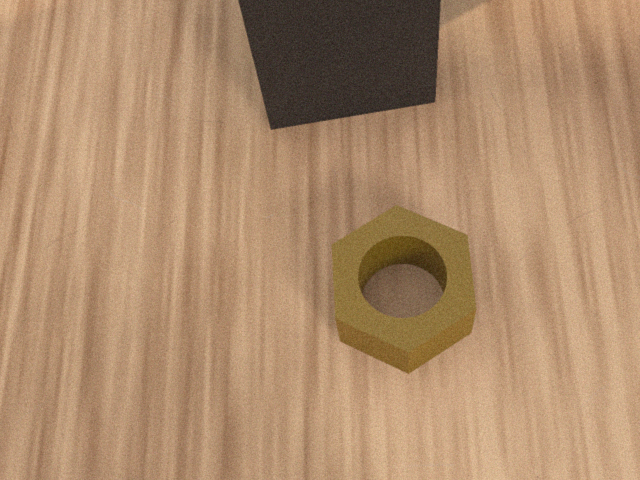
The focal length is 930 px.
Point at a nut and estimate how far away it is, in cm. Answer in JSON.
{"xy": [410, 248], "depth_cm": 27.0}
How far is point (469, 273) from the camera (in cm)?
25.6
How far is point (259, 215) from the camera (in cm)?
29.2
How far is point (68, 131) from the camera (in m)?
0.31
